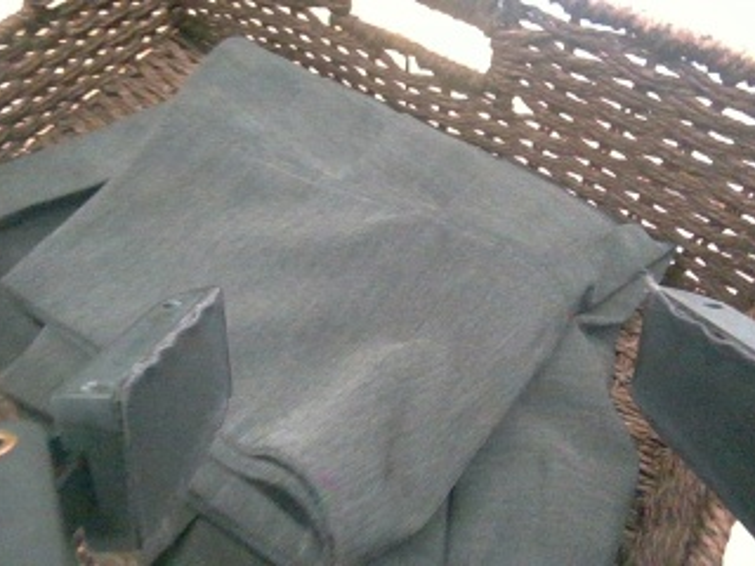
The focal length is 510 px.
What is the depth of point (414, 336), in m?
0.194
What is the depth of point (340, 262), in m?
0.212
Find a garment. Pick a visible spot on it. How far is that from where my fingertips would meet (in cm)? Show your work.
Where the fingertips would meet: pixel (426, 312), depth ≈ 11.2 cm
Garment: pixel (430, 284), depth ≈ 20.4 cm
Forward = object depth - fingertip depth = 20.4 - 11.2 = 9.2 cm
Right of the fingertips ≈ 0.9 cm
Down from the fingertips ≈ -0.6 cm
Total distance = sqrt(forward^2 + right^2 + down^2) = sqrt(9.2^2 + 0.9^2 + (-0.6)^2) = 9.3 cm
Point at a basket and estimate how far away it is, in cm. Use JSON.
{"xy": [725, 149], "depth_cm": 19.2}
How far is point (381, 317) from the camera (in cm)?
20.1
